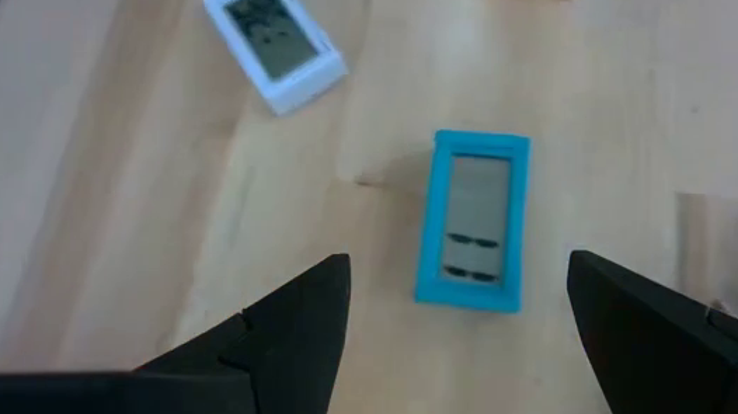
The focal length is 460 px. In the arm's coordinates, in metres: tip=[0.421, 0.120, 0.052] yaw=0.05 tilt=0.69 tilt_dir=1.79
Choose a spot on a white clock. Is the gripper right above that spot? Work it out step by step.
White clock: at (284, 51)
Spot straight below the gripper: (477, 298)
Error right in the picture ~ -0.075 m
Error up in the picture ~ 0.100 m
Picture right, in the arm's axes = (cos(yaw), sin(yaw)) = (cos(0.05), sin(0.05)) = (0.999, 0.050)
Picture up, in the arm's axes = (-sin(yaw), cos(yaw)) = (-0.050, 0.999)
Move = error right * picture right + error up * picture up = -0.075 * (0.999, 0.050) + 0.100 * (-0.050, 0.999) = (-0.080, 0.096) m
Goal = tip + move = (0.421, 0.120) + (-0.080, 0.096) = (0.341, 0.216) m
Distance to move = sqrt((-0.080)**2 + 0.096**2) = 0.125 m
Lined up (within 0.02 m)? 0.125 >= 0.02, so no
